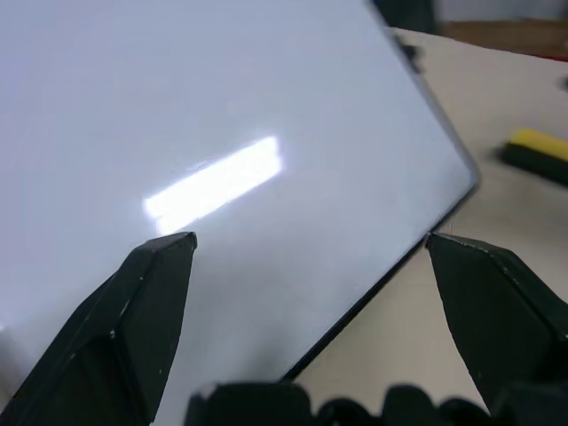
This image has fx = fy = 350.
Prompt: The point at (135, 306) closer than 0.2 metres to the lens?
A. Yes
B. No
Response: A

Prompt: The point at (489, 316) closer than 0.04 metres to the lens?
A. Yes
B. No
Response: B

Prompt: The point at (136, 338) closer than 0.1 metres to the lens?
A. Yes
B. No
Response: A

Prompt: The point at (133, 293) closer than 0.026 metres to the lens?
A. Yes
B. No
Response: B

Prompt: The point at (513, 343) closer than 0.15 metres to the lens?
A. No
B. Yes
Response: B

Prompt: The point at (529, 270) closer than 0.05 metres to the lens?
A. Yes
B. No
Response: B

